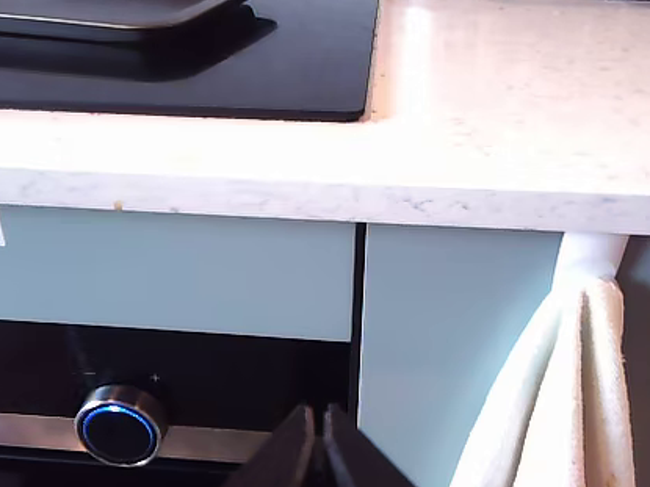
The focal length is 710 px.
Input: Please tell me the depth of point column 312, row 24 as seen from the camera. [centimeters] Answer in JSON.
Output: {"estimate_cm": 54}
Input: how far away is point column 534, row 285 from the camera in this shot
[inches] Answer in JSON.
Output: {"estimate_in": 13}
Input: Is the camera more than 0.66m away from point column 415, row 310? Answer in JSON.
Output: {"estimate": false}
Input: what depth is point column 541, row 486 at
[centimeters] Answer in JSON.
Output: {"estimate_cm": 33}
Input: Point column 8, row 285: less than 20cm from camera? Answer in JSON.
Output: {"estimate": false}
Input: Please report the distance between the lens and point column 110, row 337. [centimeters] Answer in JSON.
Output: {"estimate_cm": 39}
